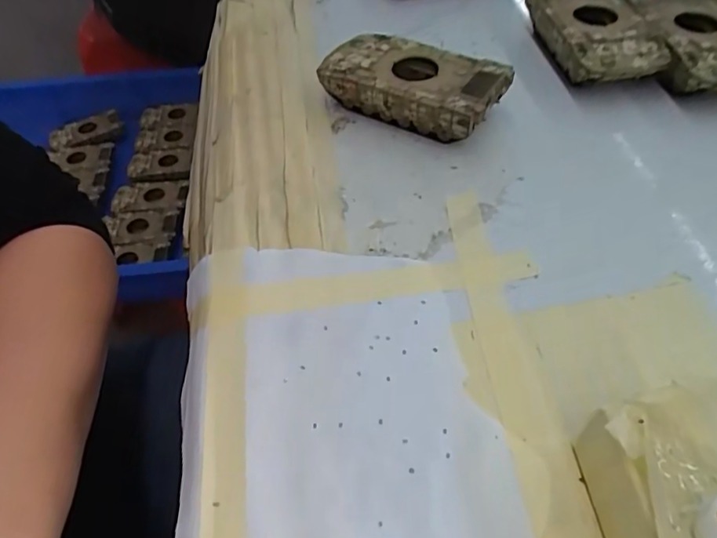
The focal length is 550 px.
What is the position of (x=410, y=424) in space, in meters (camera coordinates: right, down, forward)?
(0.018, 0.054, 0.192)

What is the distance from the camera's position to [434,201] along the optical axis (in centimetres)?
26.2

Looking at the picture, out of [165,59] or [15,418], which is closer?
[15,418]

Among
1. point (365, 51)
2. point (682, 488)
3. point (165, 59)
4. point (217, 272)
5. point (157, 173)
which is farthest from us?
point (165, 59)

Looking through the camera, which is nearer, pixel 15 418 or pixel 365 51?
pixel 15 418

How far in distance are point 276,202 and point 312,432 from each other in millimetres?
110

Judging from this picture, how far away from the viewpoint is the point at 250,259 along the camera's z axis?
239 millimetres

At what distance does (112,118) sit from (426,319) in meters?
0.684

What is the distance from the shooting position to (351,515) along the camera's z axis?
174 millimetres

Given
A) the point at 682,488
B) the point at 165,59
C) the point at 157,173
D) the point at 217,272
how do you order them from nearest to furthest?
the point at 682,488 → the point at 217,272 → the point at 157,173 → the point at 165,59

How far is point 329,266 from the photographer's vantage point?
0.784 feet

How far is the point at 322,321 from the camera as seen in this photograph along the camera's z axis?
0.721ft

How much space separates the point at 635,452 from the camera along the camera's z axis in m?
0.145

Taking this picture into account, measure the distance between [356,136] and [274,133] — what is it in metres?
0.046

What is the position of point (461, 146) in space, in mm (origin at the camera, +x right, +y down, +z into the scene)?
(53, -64, 285)

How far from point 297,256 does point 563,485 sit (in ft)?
0.443

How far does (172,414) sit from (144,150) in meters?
0.490

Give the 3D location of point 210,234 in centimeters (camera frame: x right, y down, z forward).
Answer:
(-6.8, -1.6, 25.2)

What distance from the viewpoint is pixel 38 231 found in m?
0.277

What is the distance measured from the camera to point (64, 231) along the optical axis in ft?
0.936

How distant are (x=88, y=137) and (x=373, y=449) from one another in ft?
2.382

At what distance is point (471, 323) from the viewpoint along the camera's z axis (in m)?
0.217

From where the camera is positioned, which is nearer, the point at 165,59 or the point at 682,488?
the point at 682,488
